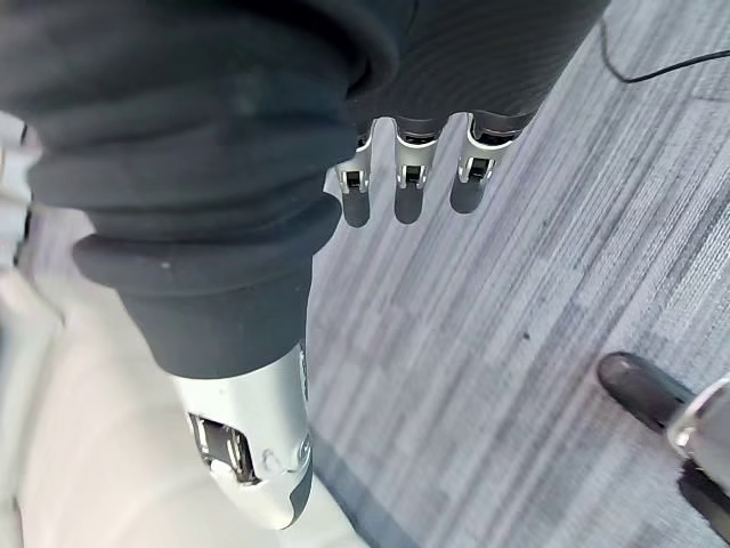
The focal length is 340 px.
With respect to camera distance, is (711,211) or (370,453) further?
(370,453)

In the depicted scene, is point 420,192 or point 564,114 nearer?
point 420,192

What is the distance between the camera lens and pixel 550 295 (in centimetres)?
55.7

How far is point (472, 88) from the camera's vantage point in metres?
0.07

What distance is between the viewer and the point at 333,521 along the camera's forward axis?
2.365 ft

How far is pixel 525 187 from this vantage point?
59.9 cm

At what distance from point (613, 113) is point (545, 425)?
50.0cm

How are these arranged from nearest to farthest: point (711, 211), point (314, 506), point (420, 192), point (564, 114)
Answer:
point (420, 192) → point (711, 211) → point (564, 114) → point (314, 506)

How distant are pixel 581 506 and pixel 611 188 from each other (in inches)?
18.78

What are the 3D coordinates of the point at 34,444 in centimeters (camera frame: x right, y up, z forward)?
(-81.0, -39.6, 85.4)

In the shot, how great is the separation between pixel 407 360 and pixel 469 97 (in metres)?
0.66

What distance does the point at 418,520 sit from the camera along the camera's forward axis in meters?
0.64

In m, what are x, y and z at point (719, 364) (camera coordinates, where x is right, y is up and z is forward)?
(0.465, -0.099, 0.431)

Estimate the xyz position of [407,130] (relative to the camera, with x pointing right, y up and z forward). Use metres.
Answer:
(0.019, 0.058, 0.126)

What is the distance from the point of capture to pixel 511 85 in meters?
0.07

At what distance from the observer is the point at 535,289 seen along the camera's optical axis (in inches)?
22.42

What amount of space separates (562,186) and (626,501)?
473 mm

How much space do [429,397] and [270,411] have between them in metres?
0.64

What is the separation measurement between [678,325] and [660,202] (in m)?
0.17

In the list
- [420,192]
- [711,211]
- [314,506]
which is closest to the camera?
[420,192]

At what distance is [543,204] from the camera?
577mm

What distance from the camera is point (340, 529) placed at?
2.328ft

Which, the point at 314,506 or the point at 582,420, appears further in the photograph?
the point at 314,506
